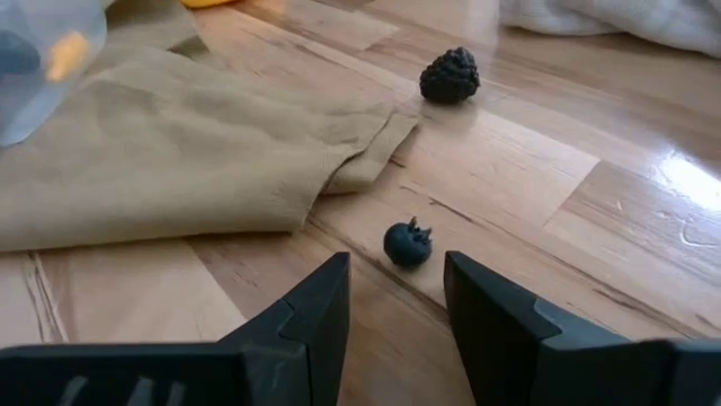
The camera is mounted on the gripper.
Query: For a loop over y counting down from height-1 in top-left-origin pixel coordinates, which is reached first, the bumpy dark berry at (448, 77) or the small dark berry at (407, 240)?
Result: the small dark berry
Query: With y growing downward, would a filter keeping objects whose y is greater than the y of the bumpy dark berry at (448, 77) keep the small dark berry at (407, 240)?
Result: yes
